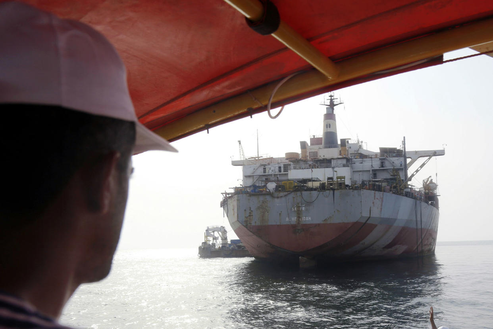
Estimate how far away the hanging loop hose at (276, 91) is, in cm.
270.1
